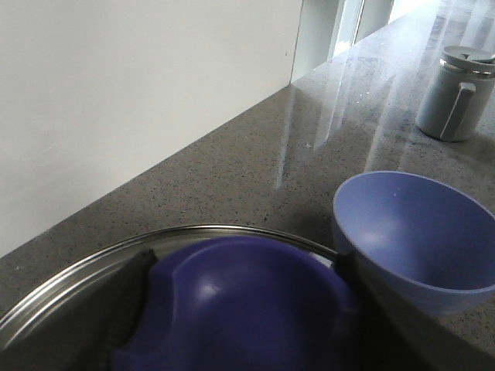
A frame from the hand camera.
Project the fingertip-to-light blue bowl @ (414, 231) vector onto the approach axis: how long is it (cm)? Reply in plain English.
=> Close to 24.3 centimetres.
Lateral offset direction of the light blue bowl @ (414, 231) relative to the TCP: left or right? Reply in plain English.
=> For the light blue bowl @ (414, 231), it's right.
